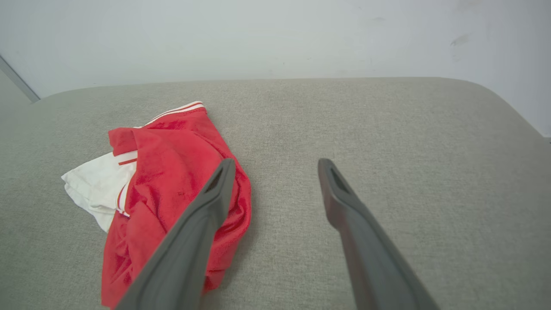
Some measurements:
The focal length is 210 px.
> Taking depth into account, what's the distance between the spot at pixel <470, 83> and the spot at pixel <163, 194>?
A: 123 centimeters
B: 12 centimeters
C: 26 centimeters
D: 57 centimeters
D
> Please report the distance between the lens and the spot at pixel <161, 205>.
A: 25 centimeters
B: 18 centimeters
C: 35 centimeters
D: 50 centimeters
B
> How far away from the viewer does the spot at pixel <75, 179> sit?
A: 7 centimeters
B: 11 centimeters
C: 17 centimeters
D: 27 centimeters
D
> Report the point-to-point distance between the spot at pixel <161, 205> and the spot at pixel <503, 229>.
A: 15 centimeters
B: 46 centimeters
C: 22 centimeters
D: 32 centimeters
D
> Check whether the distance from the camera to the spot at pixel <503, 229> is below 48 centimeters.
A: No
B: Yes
B
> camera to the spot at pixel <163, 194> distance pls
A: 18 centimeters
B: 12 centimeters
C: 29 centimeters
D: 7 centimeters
A
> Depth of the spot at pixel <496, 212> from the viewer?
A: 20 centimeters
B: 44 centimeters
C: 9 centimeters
A
